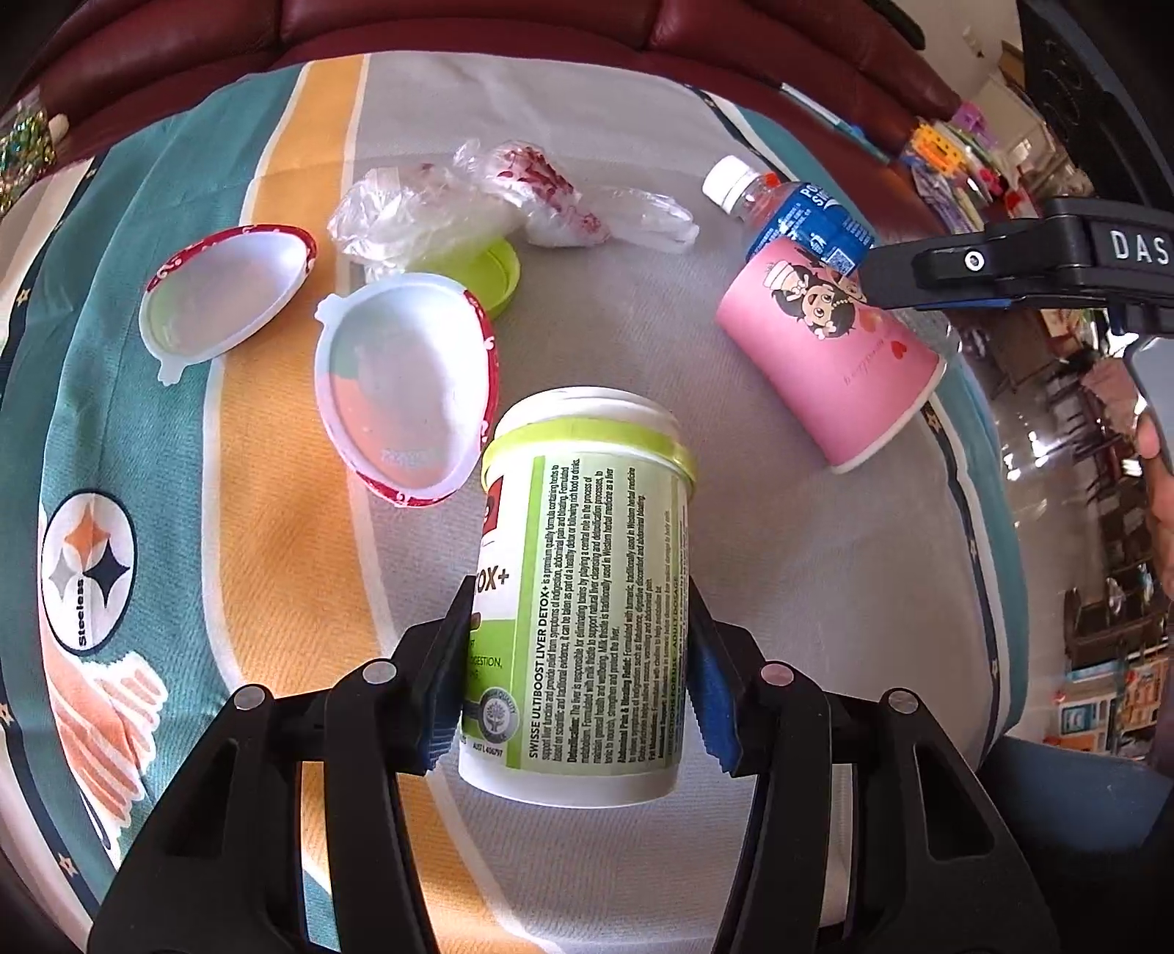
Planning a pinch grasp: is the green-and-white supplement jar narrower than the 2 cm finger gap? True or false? False
